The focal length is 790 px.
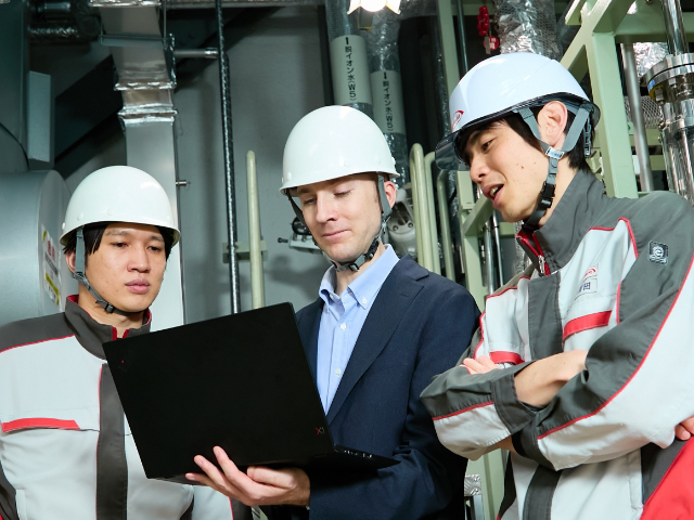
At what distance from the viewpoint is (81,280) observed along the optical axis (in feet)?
6.31

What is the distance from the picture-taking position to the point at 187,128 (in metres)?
4.56

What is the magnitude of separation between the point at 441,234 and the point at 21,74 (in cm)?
220

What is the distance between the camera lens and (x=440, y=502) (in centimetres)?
146

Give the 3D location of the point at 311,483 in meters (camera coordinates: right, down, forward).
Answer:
(-0.06, 0.40, 1.41)

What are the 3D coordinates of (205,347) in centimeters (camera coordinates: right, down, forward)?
(-23, 14, 129)

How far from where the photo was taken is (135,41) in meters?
3.41

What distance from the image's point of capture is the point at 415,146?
11.2 ft

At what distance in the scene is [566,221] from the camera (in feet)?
4.58

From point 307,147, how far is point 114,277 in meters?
0.56

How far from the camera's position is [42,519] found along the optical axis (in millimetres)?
1659

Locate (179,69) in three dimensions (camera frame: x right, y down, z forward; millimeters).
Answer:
(-968, -1100, 4562)

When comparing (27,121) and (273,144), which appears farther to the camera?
(273,144)

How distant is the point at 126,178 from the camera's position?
6.72ft

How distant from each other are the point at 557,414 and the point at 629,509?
17cm

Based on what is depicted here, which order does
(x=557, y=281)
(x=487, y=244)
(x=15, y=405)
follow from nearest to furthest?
(x=557, y=281), (x=15, y=405), (x=487, y=244)

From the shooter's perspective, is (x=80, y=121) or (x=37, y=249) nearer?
(x=37, y=249)

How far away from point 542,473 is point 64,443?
1041mm

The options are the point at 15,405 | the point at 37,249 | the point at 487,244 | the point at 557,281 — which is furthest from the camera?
the point at 487,244

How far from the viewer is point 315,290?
4348 mm

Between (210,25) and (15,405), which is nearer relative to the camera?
(15,405)

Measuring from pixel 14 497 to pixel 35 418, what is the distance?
0.17 metres

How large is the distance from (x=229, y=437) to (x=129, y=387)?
8.3 inches
